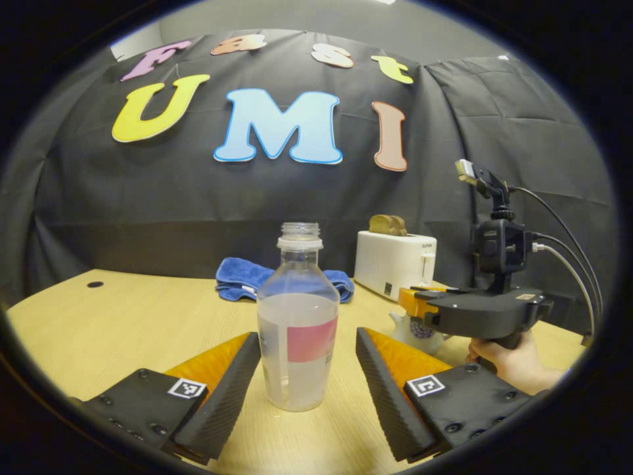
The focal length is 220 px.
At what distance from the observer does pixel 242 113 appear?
1.685 feet

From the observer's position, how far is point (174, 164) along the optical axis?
0.483 m

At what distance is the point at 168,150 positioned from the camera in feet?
1.554

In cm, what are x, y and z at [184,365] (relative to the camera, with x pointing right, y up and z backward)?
(-7.2, -8.1, -7.9)

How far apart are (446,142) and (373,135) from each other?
1.205 feet

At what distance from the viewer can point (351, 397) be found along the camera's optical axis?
0.167m

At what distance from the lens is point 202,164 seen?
1.647 ft

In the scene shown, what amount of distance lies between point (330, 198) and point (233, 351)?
1.716 ft

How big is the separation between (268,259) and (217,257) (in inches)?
5.70

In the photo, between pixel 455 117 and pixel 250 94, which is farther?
pixel 455 117

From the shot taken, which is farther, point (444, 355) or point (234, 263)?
point (234, 263)

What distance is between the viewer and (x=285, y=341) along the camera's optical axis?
0.414ft

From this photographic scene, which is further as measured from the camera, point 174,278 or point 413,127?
point 413,127

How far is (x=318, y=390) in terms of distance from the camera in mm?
139

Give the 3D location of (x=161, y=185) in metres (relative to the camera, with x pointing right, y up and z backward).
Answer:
(-0.455, 0.179, -0.479)

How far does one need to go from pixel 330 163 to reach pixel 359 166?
94 mm

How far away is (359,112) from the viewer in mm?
598
